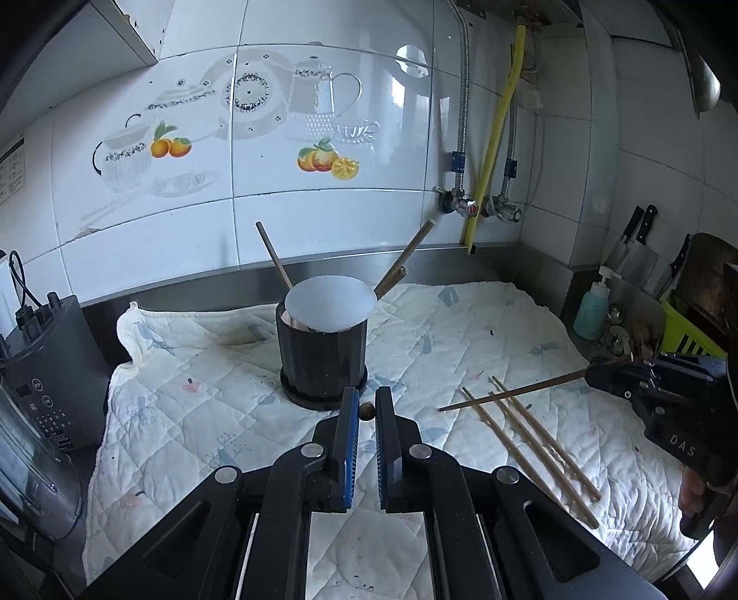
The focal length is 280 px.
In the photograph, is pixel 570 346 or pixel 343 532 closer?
pixel 343 532

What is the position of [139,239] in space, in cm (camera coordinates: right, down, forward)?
(-35.2, -12.5, 31.4)

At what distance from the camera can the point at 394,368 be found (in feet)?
1.32

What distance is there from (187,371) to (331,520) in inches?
11.66

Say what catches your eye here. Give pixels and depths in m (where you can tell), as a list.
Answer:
- dark appliance [50, 369]
- quilted cloth [193, 415]: 0.291 m
- loose chopsticks [532, 440]: 0.282 m
- counter [461, 263]: 0.577 m
- white spoon [330, 303]: 0.212 m
- black utensil holder [322, 355]: 0.296 m

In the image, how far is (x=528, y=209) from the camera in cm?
61.1

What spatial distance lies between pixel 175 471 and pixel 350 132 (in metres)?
0.52

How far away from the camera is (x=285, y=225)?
16.45 inches

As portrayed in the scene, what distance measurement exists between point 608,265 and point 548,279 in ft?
0.91

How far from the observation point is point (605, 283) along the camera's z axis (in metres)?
0.46

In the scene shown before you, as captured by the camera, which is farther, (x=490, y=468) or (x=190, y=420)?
(x=190, y=420)

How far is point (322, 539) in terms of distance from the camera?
0.19m

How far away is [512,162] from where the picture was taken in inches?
18.48

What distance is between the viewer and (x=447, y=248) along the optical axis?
548 millimetres

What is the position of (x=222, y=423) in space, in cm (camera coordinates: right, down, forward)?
(-17.5, 12.1, 29.1)

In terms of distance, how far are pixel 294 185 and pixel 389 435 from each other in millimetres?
408

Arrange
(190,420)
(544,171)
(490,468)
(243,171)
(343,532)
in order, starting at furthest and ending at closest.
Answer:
(544,171) → (243,171) → (190,420) → (490,468) → (343,532)

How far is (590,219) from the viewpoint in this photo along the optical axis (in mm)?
502
